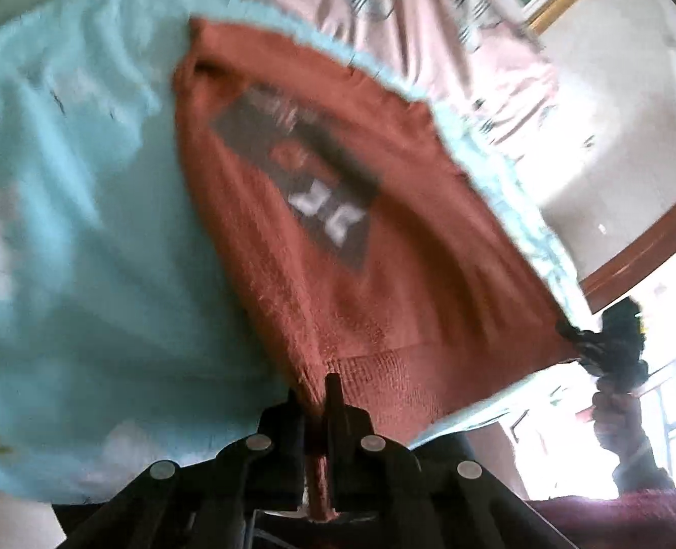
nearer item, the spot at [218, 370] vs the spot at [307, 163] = the spot at [218, 370]
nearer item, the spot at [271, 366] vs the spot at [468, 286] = the spot at [271, 366]
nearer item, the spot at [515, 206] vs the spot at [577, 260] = the spot at [515, 206]
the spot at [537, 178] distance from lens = 117.5 cm
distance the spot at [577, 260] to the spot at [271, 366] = 240.6 cm
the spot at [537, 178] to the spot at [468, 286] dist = 130.8 cm
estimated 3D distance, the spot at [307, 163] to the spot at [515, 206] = 64.4 cm
